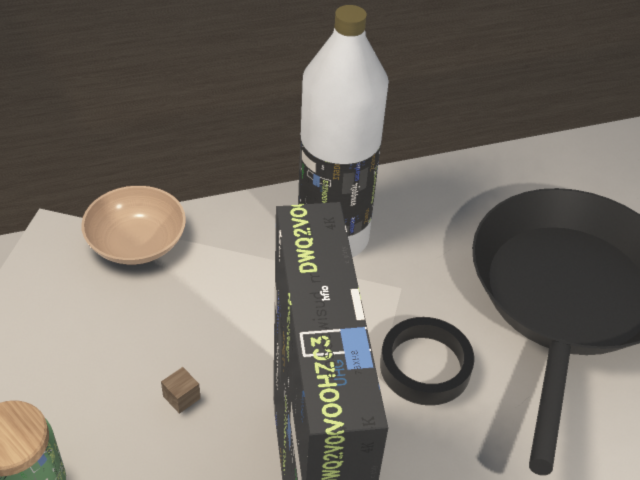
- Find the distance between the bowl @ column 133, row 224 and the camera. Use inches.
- 44in.
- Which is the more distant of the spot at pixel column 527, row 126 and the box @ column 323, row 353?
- The spot at pixel column 527, row 126.
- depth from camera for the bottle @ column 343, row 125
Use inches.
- 37in.
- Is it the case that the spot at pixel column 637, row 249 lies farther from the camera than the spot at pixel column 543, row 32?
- No.
